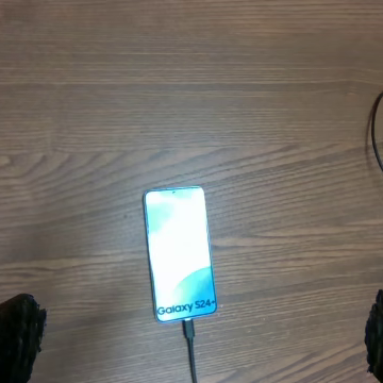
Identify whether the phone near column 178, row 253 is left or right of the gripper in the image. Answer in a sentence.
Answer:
To bring the tool in line with the phone near column 178, row 253, nudge it left.
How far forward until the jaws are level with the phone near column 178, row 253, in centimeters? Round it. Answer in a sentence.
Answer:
Along the tool axis, the phone near column 178, row 253 sits beyond the tool tip by 27 centimeters.
